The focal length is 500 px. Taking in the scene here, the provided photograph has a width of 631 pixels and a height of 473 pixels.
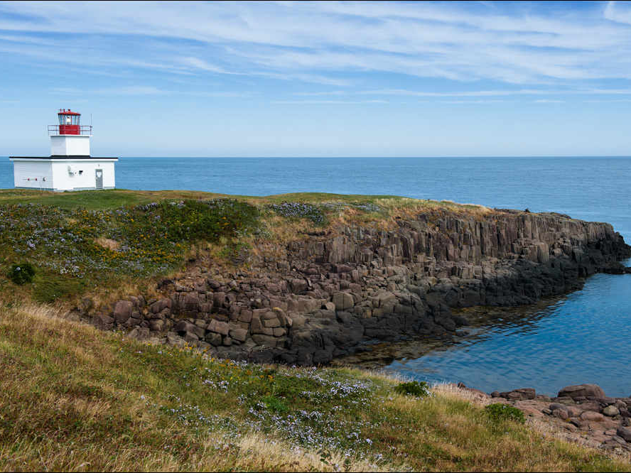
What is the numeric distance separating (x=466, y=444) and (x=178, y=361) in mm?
8965

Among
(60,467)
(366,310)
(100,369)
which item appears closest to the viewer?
(60,467)

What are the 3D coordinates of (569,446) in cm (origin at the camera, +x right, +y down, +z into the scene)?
(654, 540, 1285)

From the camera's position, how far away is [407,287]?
34.0 m

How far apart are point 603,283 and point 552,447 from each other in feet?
117

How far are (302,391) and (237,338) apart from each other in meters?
10.8

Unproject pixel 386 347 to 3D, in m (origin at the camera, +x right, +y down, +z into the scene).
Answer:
(3.91, 6.15, 27.65)

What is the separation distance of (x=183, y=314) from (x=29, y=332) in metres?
13.0

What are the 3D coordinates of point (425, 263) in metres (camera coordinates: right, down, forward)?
(8.40, 2.03, 38.01)

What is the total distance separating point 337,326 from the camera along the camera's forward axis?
28430 mm

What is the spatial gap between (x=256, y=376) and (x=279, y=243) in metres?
19.4

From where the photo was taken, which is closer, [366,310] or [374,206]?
[366,310]

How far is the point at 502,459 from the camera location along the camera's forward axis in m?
11.6

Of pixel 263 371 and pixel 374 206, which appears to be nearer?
pixel 263 371

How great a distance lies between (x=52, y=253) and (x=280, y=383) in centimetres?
1936

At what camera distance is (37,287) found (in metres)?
25.8

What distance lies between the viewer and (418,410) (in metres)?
14.8

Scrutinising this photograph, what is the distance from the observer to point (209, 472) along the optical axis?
802 centimetres

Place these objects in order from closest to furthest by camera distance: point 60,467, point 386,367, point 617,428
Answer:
point 60,467 → point 617,428 → point 386,367

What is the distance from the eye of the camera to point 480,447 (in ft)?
40.4

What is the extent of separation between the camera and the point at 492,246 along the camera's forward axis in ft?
144

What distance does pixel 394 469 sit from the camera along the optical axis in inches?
409

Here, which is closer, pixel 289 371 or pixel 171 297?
pixel 289 371
